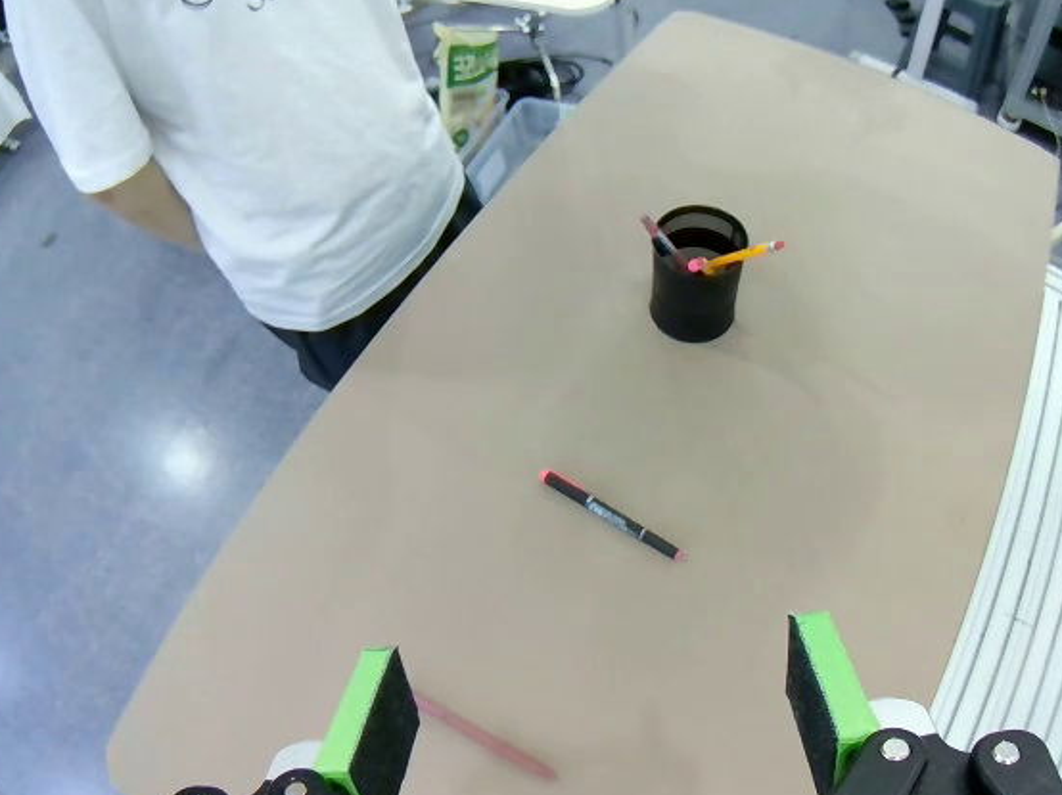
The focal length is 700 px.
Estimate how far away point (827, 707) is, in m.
0.11
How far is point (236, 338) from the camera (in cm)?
186.1
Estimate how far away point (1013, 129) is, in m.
2.02
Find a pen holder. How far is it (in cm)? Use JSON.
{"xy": [692, 305], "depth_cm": 59.7}
